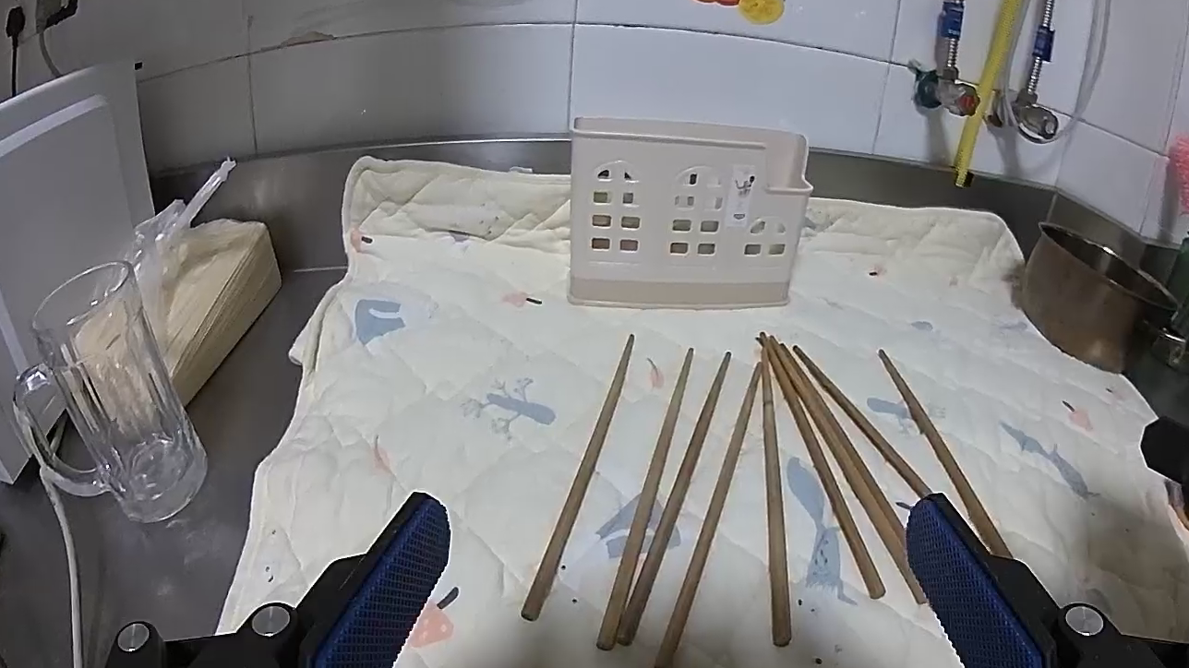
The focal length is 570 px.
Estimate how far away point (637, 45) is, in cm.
47.8
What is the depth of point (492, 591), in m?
0.230
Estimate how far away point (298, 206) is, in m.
0.452
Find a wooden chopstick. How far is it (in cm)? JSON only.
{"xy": [541, 586], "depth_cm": 23.7}
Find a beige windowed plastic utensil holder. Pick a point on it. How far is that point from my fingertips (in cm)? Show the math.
Where the fingertips would meet: pixel (676, 487), depth: about 13.1 cm
Beige windowed plastic utensil holder: pixel (684, 215), depth: about 42.8 cm
Ahead = object depth - fingertip depth = 42.8 - 13.1 = 29.7 cm
Right of the fingertips: about 0.5 cm
Down from the fingertips: about -12.9 cm
Total distance = sqrt(ahead^2 + right^2 + down^2) = sqrt(29.7^2 + 0.5^2 + (-12.9)^2) = 32.4 cm
